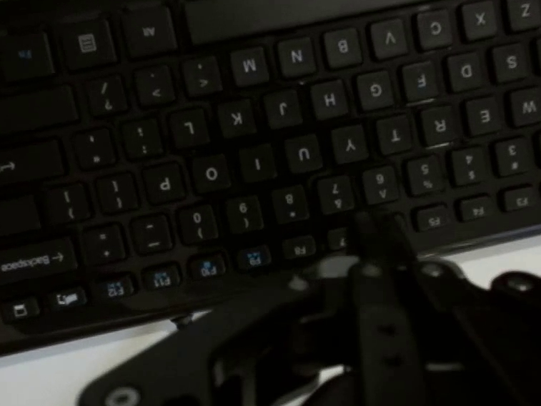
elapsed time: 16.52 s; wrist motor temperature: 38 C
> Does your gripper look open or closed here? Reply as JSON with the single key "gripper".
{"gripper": "closed"}
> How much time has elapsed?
16.52 s
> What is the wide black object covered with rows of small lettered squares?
It is a computer keyboard.
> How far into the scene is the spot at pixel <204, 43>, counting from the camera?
20.2 cm
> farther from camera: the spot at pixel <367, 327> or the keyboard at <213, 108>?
The keyboard at <213, 108>
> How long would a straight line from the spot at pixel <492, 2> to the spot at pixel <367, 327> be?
16.7 cm
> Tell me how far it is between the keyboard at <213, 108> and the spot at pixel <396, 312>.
12.9 cm
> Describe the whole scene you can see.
A black computer keyboard fills most of the view and appears upside down, with its letters printed in white. Dark mechanical gripper parts reach in from the bottom, near the row of function keys. Parts of a pale surface show along the lower edge.
